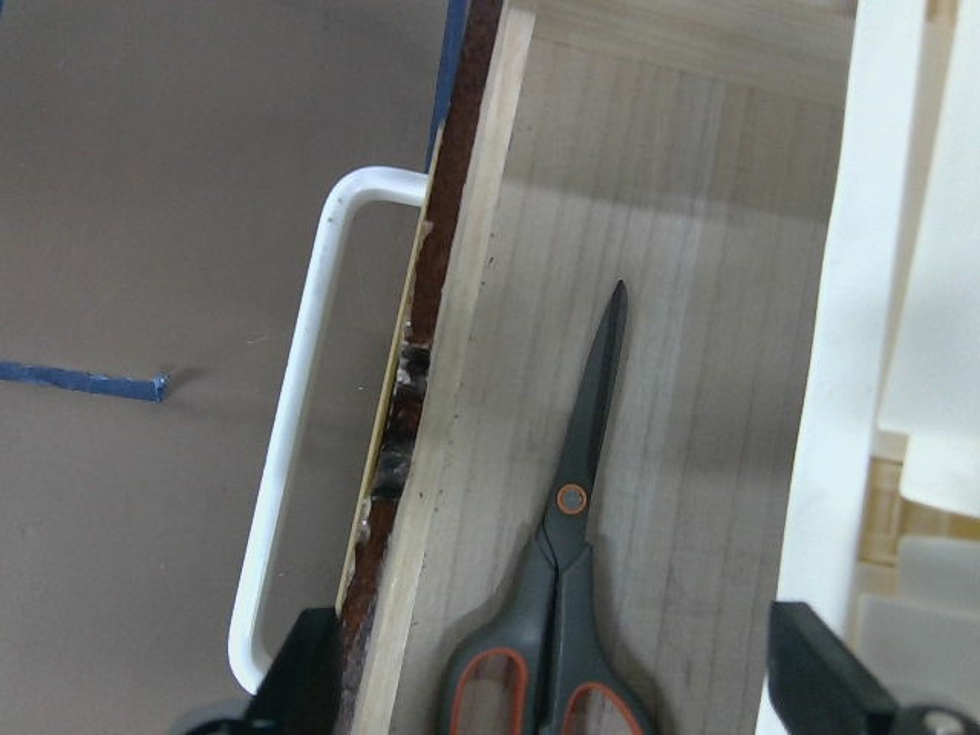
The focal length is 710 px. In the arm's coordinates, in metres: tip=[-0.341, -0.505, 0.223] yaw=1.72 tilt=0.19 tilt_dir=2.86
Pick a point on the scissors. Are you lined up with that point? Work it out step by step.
Scissors: pixel (545, 634)
Spot straight below the gripper: (506, 544)
Offset right in the picture ≈ 0.013 m
Offset up in the picture ≈ -0.031 m
Picture right, in the arm's axes = (cos(yaw), sin(yaw)) = (cos(1.72), sin(1.72)) = (-0.149, 0.989)
Picture up, in the arm's axes = (-sin(yaw), cos(yaw)) = (-0.989, -0.149)
Move = offset right · picture right + offset up · picture up = 0.013 · (-0.149, 0.989) + (-0.031) · (-0.989, -0.149) = (0.029, 0.017) m
Target = tip + move = (-0.341, -0.505) + (0.029, 0.017) = (-0.312, -0.488) m
Length of the move = √(0.029² + 0.017²) = 0.034 m
Lined up (within 0.02 m)? 0.034 ≥ 0.02, so no
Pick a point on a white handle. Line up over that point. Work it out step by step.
White handle: pixel (375, 182)
Spot straight below the gripper: (506, 544)
Offset right in the picture ≈ -0.045 m
Offset up in the picture ≈ 0.125 m
Picture right, in the arm's axes = (cos(yaw), sin(yaw)) = (cos(1.72), sin(1.72)) = (-0.149, 0.989)
Picture up, in the arm's axes = (-sin(yaw), cos(yaw)) = (-0.989, -0.149)
Move = offset right · picture right + offset up · picture up = -0.045 · (-0.149, 0.989) + 0.125 · (-0.989, -0.149) = (-0.117, -0.063) m
Target = tip + move = (-0.341, -0.505) + (-0.117, -0.063) = (-0.458, -0.568) m
Length of the move = √((-0.117)² + (-0.063)²) = 0.133 m
Lined up before moving (within 0.02 m)? 0.133 ≥ 0.02, so no
